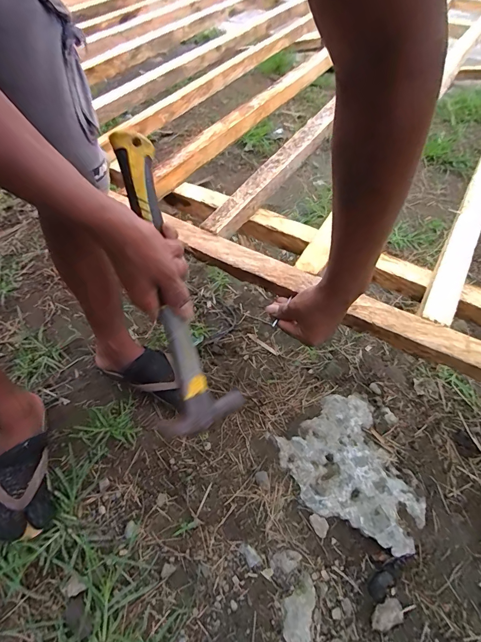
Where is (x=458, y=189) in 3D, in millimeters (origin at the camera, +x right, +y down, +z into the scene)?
(756, -457, 1205)

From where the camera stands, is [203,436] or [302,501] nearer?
[302,501]

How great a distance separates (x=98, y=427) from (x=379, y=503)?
0.533 m

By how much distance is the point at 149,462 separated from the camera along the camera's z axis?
66.1 cm

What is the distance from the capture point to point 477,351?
45.3 centimetres

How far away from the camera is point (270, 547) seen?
581mm

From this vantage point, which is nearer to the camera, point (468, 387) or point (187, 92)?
point (468, 387)

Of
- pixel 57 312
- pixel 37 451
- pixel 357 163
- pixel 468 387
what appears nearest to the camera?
pixel 357 163

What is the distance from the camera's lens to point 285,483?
0.635 m

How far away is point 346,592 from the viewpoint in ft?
1.827

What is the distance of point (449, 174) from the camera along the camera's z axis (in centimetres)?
124.1

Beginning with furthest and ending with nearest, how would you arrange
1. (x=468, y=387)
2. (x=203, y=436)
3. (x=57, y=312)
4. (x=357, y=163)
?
1. (x=57, y=312)
2. (x=468, y=387)
3. (x=203, y=436)
4. (x=357, y=163)

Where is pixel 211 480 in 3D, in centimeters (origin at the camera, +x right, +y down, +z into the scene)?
(-5.3, 29.4, 64.2)

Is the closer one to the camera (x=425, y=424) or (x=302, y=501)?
(x=302, y=501)

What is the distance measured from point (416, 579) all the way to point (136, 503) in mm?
486

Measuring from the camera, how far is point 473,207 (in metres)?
0.624

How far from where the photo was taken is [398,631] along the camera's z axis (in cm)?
53.3

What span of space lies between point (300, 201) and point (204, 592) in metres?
1.112

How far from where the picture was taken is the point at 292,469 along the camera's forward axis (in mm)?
645

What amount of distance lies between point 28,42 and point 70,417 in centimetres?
60.3

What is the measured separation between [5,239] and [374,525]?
1.191m

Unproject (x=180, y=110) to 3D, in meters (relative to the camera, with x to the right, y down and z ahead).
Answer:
(-0.163, -0.578, 0.952)

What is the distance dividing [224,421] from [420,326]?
1.340 ft
